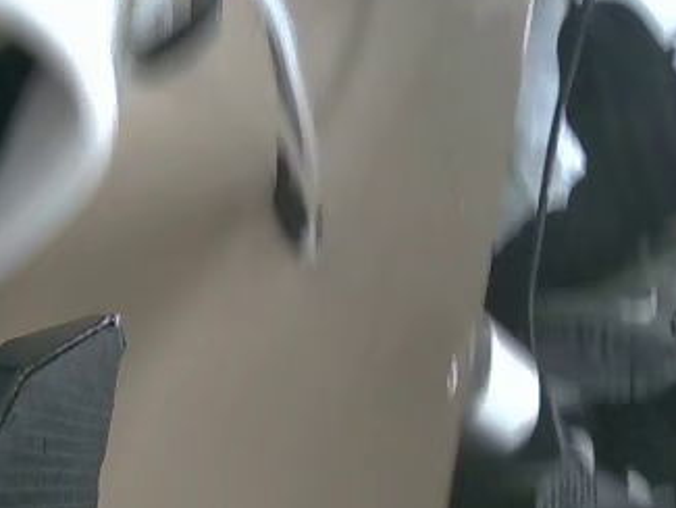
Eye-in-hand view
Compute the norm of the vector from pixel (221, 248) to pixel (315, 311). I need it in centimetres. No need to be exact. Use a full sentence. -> As the crow flies, pixel (221, 248) to pixel (315, 311) is 3 centimetres.
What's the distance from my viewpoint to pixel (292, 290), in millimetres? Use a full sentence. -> The depth of pixel (292, 290) is 194 millimetres.
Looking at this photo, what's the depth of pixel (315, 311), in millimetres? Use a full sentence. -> Pixel (315, 311) lies at roughly 194 millimetres from the camera.
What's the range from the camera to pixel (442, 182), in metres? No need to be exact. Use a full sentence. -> The camera sees pixel (442, 182) at a depth of 0.26 metres.
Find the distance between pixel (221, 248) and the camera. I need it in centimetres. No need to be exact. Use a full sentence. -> Looking through the camera, pixel (221, 248) is about 19 centimetres away.
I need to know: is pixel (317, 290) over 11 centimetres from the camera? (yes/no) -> yes
